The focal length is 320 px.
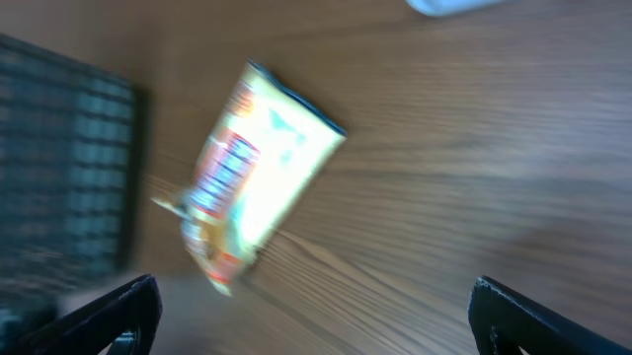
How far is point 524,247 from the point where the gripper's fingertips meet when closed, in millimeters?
179

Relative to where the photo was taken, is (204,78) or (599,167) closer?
(599,167)

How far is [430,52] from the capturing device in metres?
0.25

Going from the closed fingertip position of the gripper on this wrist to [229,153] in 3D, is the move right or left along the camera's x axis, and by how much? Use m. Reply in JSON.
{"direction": "left", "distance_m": 0.084}

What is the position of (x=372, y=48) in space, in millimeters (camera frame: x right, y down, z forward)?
(53, -114, 285)

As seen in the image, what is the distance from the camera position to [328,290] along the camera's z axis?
30.1 cm

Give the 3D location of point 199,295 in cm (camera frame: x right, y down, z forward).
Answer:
(-15.2, 16.1, 42.9)

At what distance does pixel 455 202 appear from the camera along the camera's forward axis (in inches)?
9.26

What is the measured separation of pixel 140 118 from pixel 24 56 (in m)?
0.17

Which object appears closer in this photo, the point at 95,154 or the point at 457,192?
the point at 457,192

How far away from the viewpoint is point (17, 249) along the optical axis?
16.25 inches

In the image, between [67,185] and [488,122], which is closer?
[488,122]

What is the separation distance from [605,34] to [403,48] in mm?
127

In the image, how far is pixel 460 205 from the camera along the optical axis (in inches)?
9.17

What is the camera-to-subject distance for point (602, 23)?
0.622 ft

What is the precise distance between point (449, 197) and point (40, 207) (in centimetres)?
50.4

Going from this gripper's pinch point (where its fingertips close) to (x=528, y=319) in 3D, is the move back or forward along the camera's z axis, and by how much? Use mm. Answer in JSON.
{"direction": "back", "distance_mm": 26}

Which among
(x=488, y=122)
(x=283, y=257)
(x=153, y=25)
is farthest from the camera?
(x=153, y=25)

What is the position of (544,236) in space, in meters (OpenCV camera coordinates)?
(0.147, 0.038, 0.201)

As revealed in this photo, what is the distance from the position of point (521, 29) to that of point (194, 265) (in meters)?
0.44

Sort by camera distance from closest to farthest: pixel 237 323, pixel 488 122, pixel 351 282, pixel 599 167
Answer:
pixel 599 167 → pixel 488 122 → pixel 351 282 → pixel 237 323

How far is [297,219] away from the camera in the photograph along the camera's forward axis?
1.079ft

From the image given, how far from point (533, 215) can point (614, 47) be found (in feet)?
0.35

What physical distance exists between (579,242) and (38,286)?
0.61 meters

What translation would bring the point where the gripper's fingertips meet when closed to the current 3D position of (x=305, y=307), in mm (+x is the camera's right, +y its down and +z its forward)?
(-7, 95, 222)

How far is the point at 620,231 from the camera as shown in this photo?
18.0 centimetres

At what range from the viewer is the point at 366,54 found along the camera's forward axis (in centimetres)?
28.8
